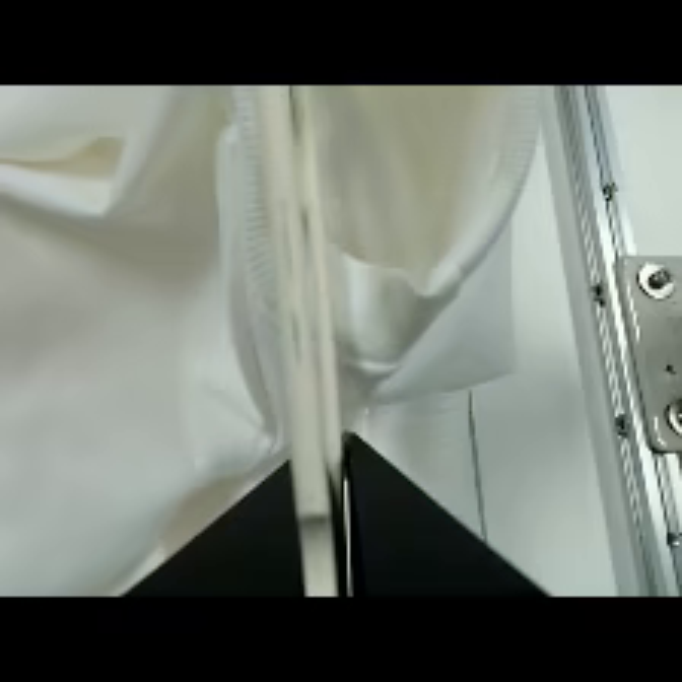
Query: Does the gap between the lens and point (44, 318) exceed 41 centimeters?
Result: no
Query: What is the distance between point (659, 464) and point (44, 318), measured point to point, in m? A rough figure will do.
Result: 0.29 meters
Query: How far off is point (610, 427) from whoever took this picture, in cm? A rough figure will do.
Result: 36 centimeters
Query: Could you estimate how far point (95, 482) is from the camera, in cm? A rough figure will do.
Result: 30 centimeters
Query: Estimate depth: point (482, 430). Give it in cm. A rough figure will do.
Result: 34 centimeters
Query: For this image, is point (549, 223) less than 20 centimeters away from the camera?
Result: no
